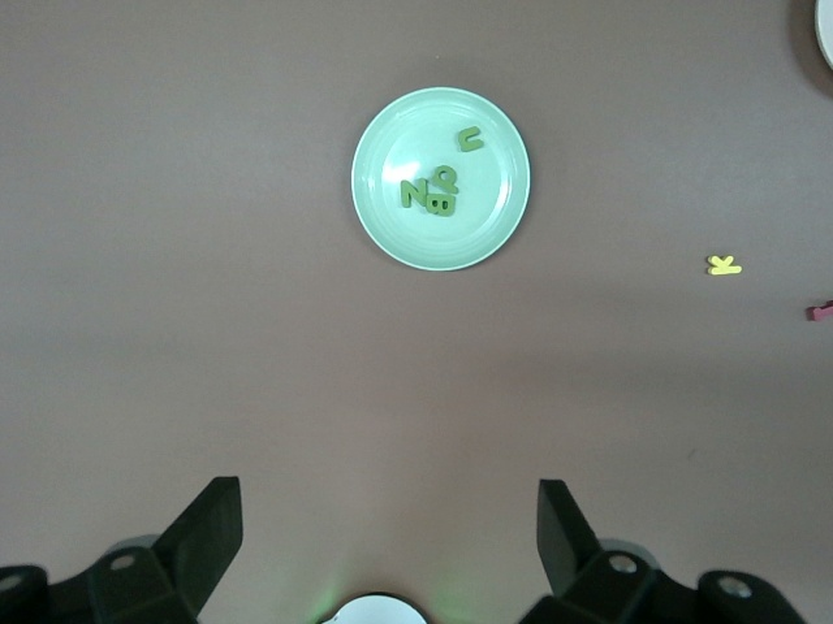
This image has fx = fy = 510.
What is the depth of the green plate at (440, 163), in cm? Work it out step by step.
True span: about 20.0 cm
Opposite edges: (440, 87), (440, 269)
Span in pixels = 269 - 87 = 182 px
Depth = focal length * true span / span in pixels = 510 * 20.0 / 182 = 56.0 cm
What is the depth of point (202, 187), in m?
0.607
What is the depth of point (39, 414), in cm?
68.1
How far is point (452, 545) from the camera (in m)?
0.680
